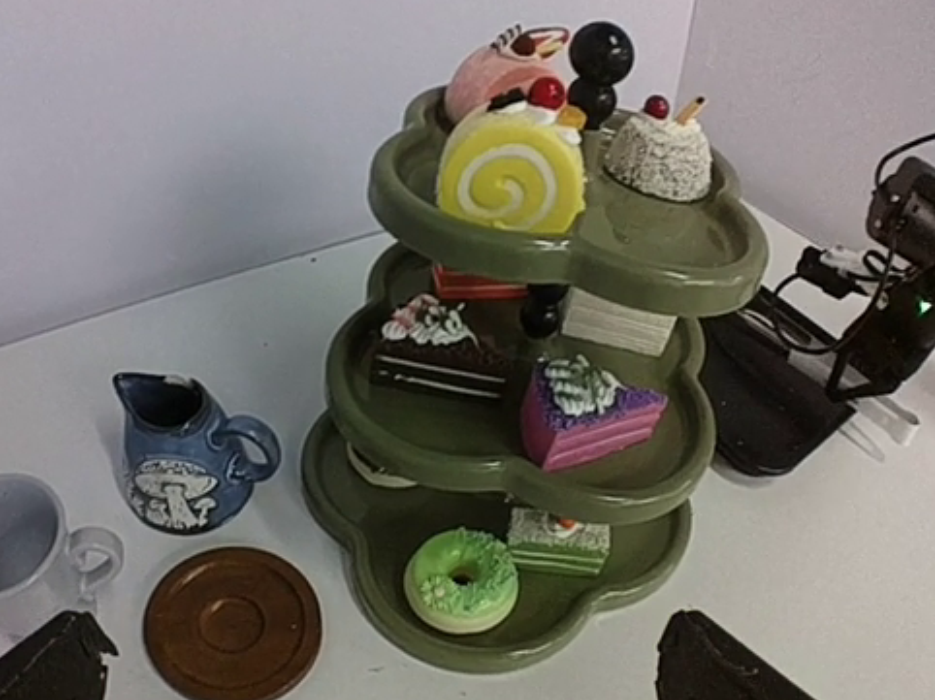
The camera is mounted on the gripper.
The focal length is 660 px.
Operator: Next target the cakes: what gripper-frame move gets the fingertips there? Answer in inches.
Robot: right by 1.9 inches; up by 1.3 inches; forward by 7.3 inches
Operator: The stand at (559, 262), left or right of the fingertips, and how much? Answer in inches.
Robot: right by 2.6 inches
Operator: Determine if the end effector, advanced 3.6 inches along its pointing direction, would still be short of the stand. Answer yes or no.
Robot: yes
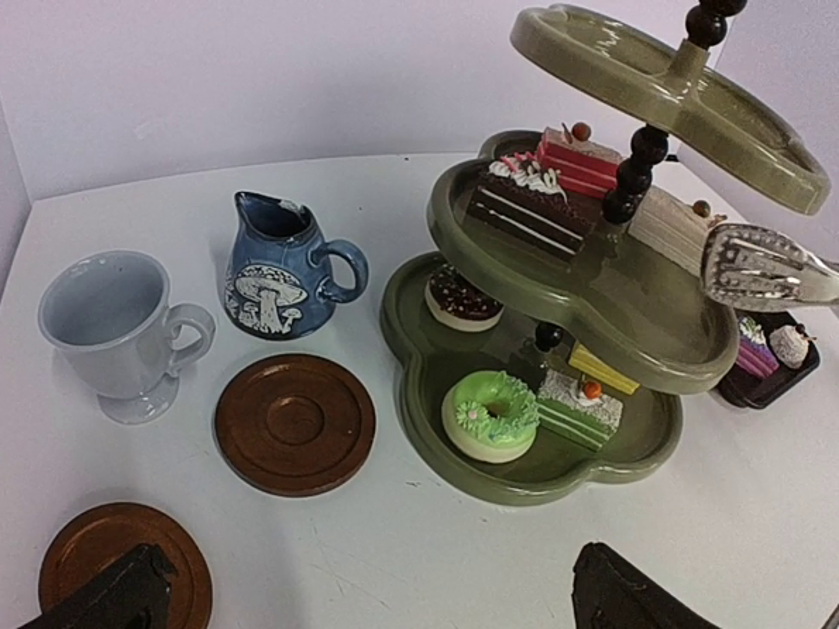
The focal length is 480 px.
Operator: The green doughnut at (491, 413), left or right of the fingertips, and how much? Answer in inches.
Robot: right by 3.3 inches
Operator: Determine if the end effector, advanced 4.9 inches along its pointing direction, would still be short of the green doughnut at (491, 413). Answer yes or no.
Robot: yes
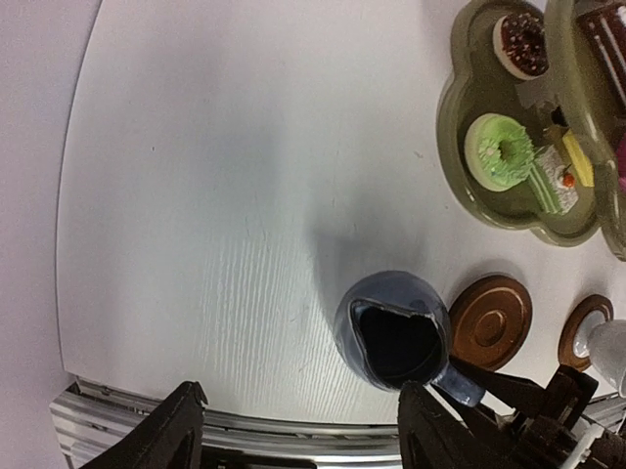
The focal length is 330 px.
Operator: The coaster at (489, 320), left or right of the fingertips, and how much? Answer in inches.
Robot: right by 7.4 inches
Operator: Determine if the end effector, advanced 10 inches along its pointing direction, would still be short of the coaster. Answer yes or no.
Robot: no
